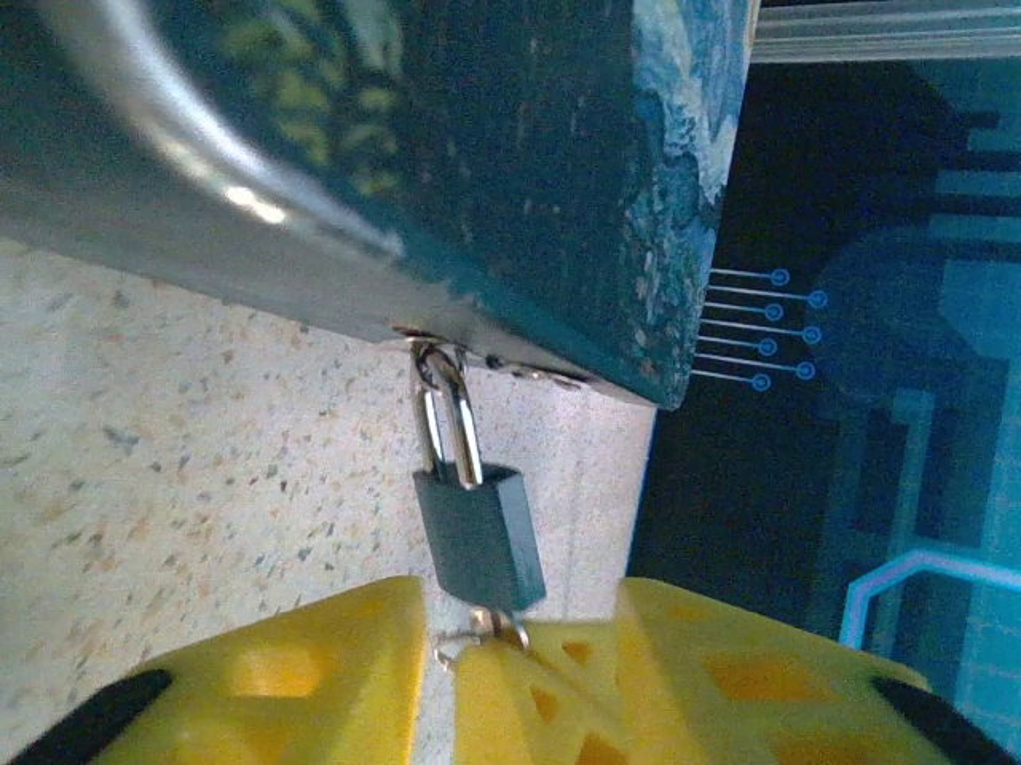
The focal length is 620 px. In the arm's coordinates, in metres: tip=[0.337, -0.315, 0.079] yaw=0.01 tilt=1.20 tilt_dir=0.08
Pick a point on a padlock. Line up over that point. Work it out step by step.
Padlock: pixel (479, 534)
Going straight down, the gripper lands at: (191, 511)
Offset right in the image ≈ 0.011 m
Offset up in the image ≈ 0.002 m
Image right, in the arm's axes = (cos(yaw), sin(yaw)) = (cos(0.01), sin(0.01)) = (1.000, 0.010)
Image up, in the arm's axes = (-sin(yaw), cos(yaw)) = (-0.010, 1.000)
Move = offset right * image right + offset up * image up = 0.011 * (1.000, 0.010) + 0.002 * (-0.010, 1.000) = (0.011, 0.002) m
New position = tip + move = (0.337, -0.315) + (0.011, 0.002) = (0.348, -0.313) m
Distance to move = sqrt(0.011^2 + 0.002^2) = 0.011 m
Lined up to begin with (within 0.02 m)? 0.011 < 0.02, so yes
